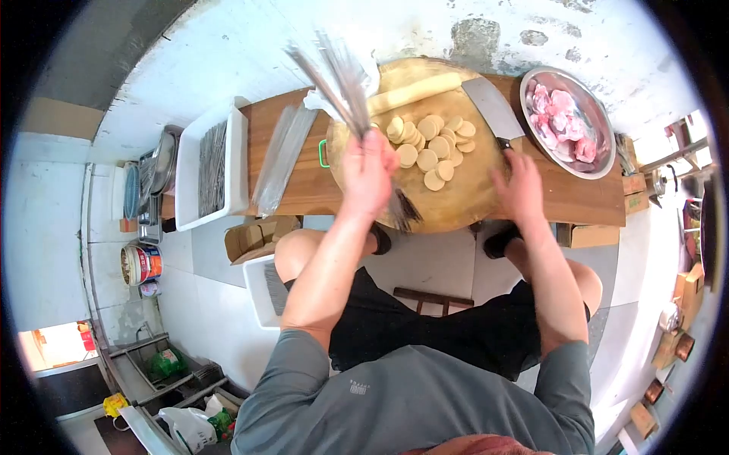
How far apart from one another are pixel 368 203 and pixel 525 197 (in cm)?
27.0

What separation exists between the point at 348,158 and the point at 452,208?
287mm

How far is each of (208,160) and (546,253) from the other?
98.5cm

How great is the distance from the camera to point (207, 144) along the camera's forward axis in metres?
0.69

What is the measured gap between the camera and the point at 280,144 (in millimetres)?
636

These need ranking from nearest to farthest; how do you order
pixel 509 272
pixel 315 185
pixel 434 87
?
pixel 434 87, pixel 315 185, pixel 509 272

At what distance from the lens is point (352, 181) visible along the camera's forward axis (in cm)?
27.3

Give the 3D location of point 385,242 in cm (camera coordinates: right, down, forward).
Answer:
(7.4, 3.6, 83.1)

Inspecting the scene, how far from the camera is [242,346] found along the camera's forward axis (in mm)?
1337

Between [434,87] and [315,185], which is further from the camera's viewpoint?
[315,185]

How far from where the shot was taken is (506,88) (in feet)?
1.59

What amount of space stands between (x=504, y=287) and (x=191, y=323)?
6.798 ft

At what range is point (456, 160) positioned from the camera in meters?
0.45

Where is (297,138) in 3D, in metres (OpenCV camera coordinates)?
(-0.196, -0.277, 0.628)

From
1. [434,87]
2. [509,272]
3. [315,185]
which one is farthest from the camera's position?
[509,272]

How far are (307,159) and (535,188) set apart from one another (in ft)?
1.89

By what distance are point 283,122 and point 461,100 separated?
51.6cm

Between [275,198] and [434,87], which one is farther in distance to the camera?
[275,198]

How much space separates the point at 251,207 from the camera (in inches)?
27.00

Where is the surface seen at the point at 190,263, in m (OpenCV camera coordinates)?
(-1.161, 0.208, 1.240)

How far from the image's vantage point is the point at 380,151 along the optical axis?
0.881 ft

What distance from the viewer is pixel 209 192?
2.235 feet
